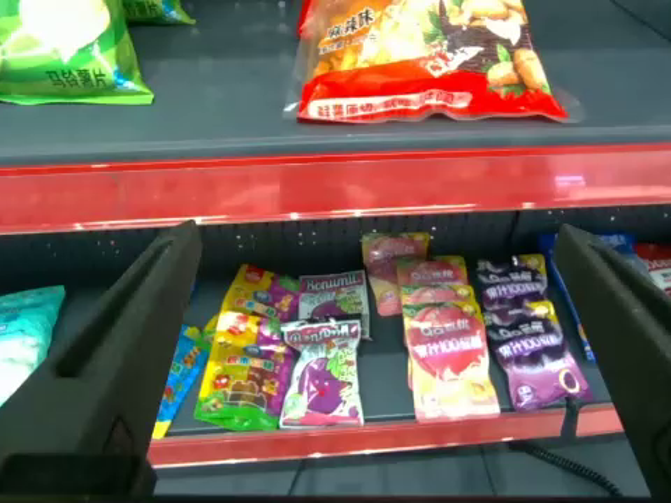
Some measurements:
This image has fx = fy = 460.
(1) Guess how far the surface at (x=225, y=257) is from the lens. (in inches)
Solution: 29.3 in
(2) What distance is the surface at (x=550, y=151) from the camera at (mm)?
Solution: 290 mm
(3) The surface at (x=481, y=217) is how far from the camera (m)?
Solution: 0.733 m
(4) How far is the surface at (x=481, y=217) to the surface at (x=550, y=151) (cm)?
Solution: 45.4 cm
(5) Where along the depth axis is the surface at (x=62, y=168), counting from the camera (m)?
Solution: 0.280 m
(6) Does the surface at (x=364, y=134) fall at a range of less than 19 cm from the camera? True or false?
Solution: False
